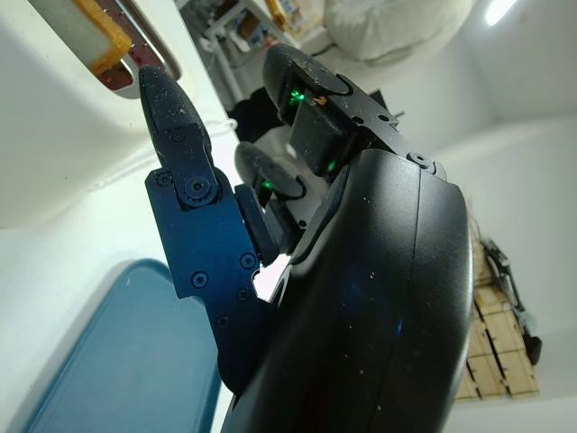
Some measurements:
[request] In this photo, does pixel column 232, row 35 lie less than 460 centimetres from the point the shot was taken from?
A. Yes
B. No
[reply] A. Yes
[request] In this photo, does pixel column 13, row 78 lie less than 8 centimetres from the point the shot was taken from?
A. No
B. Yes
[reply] A. No
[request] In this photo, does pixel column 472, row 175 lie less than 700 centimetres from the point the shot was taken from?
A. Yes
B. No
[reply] A. Yes
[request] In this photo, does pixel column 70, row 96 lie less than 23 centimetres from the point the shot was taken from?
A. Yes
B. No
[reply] A. Yes
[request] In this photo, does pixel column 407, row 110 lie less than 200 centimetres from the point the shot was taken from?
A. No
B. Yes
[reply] A. No
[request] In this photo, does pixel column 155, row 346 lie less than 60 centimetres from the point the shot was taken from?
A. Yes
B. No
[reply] A. Yes
